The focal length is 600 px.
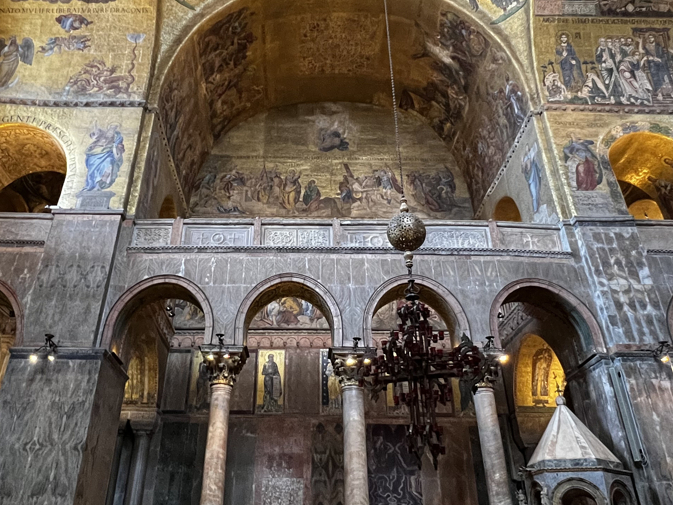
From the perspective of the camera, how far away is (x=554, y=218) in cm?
1293

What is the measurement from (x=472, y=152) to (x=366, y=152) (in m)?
3.16

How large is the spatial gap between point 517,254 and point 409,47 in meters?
7.30

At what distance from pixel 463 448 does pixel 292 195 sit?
8024 millimetres

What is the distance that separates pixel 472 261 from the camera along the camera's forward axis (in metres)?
12.3

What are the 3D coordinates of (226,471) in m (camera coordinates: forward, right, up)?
(14.93, -2.68, -5.18)

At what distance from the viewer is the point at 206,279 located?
11.8 m

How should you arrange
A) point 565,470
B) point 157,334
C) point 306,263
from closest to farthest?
point 565,470, point 306,263, point 157,334

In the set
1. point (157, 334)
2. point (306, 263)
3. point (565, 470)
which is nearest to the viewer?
point (565, 470)

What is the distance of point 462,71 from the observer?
1592 centimetres

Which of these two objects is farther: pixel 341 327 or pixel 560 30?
pixel 560 30

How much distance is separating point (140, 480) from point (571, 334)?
10.3 m

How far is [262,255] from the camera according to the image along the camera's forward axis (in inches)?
476

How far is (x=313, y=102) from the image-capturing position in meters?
18.9

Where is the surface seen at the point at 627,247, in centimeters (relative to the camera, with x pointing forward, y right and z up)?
(1221, 575, 18)

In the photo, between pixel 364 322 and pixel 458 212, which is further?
pixel 458 212

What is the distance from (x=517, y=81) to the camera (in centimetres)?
1406

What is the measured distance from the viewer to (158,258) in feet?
39.2

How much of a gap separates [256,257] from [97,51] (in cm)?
635

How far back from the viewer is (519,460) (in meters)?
14.9

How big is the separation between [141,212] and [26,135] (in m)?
3.38

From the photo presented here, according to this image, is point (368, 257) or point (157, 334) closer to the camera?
point (368, 257)

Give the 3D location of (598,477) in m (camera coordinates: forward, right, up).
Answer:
(9.94, 4.07, -3.47)
